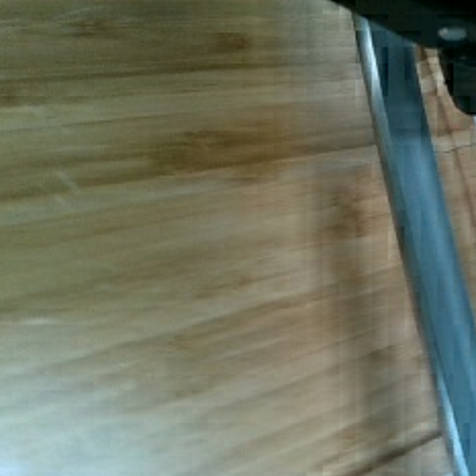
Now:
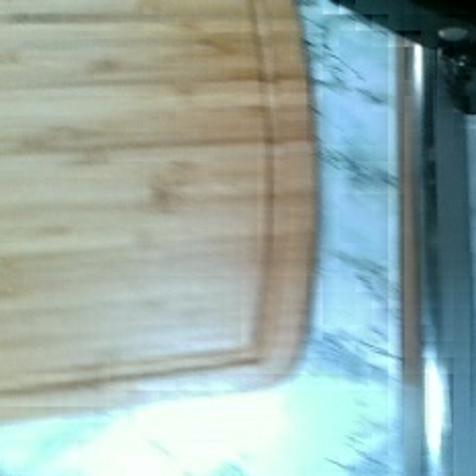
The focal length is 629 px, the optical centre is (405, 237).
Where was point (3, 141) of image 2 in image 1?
[126, 164]
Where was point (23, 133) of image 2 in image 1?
[153, 148]
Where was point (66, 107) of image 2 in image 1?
[202, 105]
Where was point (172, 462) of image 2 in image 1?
out of view
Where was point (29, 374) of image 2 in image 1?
out of view
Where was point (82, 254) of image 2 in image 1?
[282, 310]
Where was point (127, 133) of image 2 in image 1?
[289, 136]
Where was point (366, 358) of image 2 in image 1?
out of view
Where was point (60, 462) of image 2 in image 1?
out of view
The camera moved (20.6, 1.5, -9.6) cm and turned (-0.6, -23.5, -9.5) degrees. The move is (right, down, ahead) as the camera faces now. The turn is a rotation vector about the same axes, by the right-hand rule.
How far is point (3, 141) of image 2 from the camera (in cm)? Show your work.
Match in image 1: (126, 164)
Lens distortion: small
Corrected for the turn = (126, 164) rotated by (0.6, 23.5, 9.5) degrees = (414, 143)
Parallax in x = 414 − 3 = 411 px
Pixels from centre = 414 − 405 = 9 px
Depth = (focal length × move right − pixels from centre × move ahead) / parallax = (629 × 20.6 − 9 × (-9.6)) / 411 = (12957.4 − (-86.4)) / 411 = 13043.8 / 411 = 31.7 cm
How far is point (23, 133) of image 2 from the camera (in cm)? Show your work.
Match in image 1: (153, 148)
Lens distortion: small
Corrected for the turn = (153, 148) rotated by (0.6, 23.5, 9.5) degrees = (439, 130)
Parallax in x = 439 − 23 = 416 px
Pixels from centre = 439 − 405 = 34 px
Depth = (focal length × move right − pixels from centre × move ahead) / parallax = (629 × 20.6 − 34 × (-9.6)) / 416 = (12957.4 − (-326.4)) / 416 = 13283.8 / 416 = 31.9 cm
